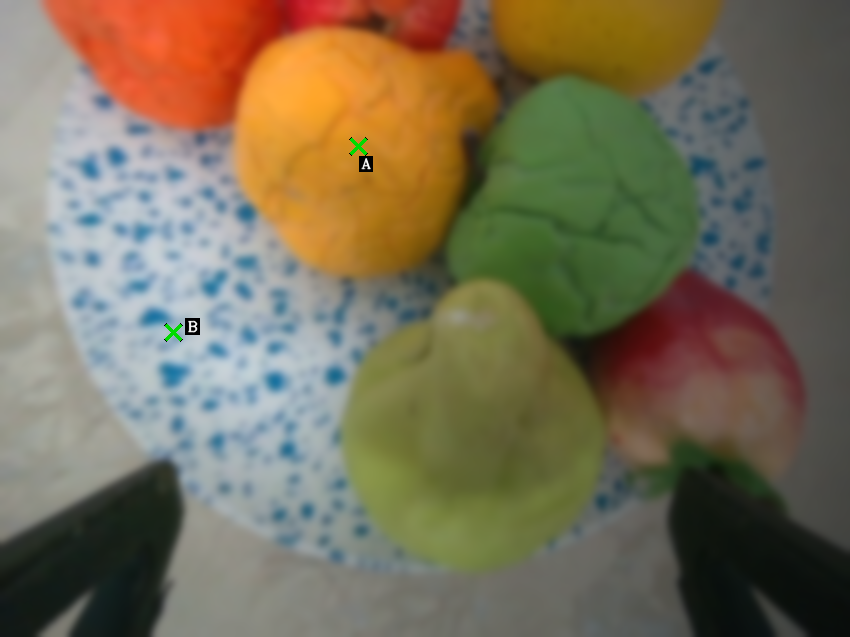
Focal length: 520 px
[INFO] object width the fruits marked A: 62 mm
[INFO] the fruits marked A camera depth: 125 mm
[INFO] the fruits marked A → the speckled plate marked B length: 94 mm
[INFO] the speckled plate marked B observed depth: 172 mm
